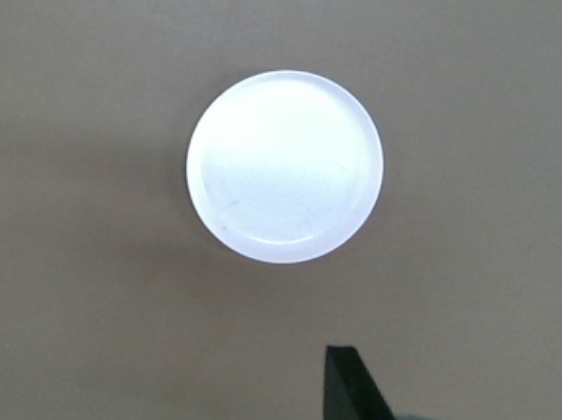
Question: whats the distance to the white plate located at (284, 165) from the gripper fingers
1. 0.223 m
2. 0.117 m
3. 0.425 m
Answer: 3

